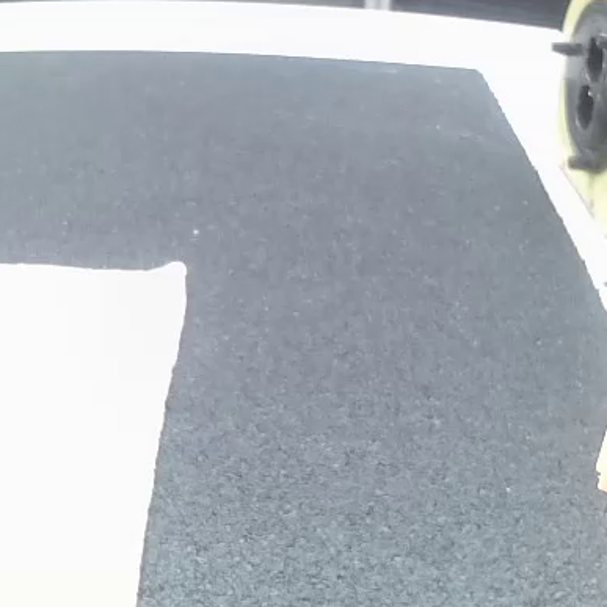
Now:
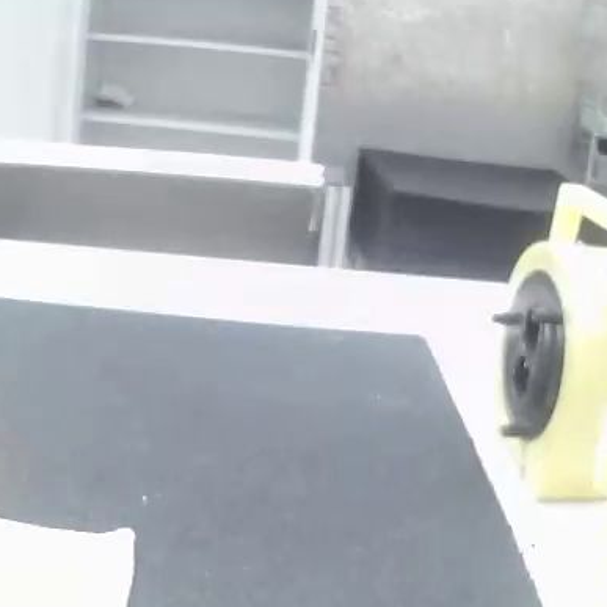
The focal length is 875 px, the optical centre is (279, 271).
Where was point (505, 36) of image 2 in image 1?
out of view
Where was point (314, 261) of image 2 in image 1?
[361, 5]
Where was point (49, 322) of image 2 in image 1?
[90, 69]
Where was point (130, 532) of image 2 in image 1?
[182, 266]
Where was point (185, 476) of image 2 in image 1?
[239, 207]
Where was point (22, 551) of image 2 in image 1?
[64, 298]
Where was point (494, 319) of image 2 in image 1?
[554, 48]
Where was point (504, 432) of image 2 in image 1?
[570, 165]
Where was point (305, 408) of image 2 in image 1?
[362, 138]
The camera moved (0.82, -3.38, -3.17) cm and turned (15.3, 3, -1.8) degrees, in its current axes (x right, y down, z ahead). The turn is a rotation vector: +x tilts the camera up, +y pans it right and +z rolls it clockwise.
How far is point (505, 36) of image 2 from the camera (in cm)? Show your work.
Same point in image 1: out of view, so can't triangulate
Depth by eye ≈ 388.6 cm
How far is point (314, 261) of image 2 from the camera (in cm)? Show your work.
Same point in image 1: (361, 5)
Lens distortion: too large to triangulate
Depth by eye ≈ 154.0 cm
